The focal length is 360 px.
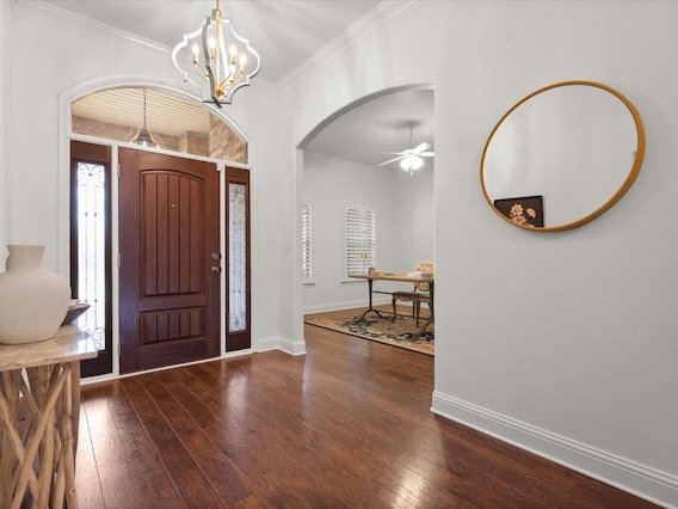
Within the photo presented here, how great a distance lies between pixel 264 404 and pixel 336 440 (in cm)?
74

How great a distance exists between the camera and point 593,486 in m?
1.70

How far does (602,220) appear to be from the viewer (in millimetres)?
1772

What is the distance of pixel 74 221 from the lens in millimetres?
3090

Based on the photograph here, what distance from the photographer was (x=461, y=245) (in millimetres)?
2380

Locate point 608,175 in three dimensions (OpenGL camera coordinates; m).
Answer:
(1.31, 0.39, -1.73)

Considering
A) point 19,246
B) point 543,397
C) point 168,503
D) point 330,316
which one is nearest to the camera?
point 19,246

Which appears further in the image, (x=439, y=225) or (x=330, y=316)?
(x=330, y=316)

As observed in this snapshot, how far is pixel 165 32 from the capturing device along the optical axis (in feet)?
10.7

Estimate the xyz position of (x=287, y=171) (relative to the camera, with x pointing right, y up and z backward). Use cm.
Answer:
(-60, 96, -417)

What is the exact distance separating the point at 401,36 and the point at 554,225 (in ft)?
6.14

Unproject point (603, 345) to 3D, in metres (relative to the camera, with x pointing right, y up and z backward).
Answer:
(1.31, -0.45, -1.77)

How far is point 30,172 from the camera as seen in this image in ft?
9.37

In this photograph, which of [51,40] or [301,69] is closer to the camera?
[51,40]

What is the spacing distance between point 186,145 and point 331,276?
3760mm

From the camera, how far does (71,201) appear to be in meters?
3.06

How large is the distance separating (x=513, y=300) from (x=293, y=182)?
2.73 meters

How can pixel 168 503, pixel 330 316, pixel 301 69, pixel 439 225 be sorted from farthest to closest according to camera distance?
pixel 330 316 → pixel 301 69 → pixel 439 225 → pixel 168 503

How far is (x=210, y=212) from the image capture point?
12.5ft

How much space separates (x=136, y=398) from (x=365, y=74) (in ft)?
10.6

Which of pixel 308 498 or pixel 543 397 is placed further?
pixel 543 397

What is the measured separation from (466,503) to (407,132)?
5.07 metres

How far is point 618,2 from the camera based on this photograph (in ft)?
5.62
